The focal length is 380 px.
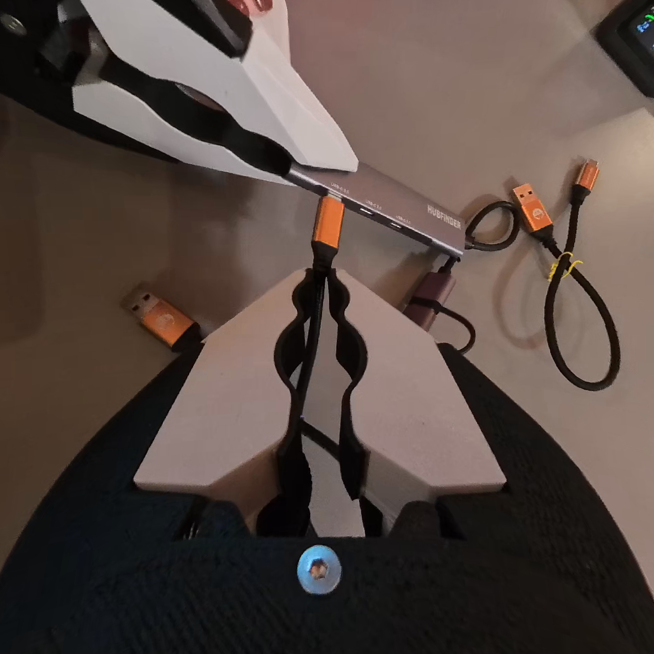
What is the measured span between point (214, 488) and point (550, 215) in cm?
26.0

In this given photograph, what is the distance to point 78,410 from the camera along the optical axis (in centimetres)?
15.0

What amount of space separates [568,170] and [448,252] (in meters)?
0.138

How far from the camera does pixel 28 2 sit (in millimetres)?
94

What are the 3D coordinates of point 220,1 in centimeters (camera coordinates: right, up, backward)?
(-2.9, 8.9, -9.8)

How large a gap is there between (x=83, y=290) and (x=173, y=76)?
93 mm

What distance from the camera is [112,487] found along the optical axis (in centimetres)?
6.5

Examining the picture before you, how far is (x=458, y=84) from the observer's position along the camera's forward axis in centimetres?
23.5

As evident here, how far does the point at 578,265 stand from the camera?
24.4cm

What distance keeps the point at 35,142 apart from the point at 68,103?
4.0 cm

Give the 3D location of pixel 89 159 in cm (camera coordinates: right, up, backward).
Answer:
(-10.5, 7.5, -16.3)

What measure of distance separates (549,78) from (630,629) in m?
0.324

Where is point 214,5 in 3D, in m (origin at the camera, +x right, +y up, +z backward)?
(-0.030, 0.086, -0.095)

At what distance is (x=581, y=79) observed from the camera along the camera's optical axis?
0.892 feet

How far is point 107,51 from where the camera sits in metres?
0.124

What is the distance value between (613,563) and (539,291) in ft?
0.665

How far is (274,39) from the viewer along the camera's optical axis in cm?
12.8

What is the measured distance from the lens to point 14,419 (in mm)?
144
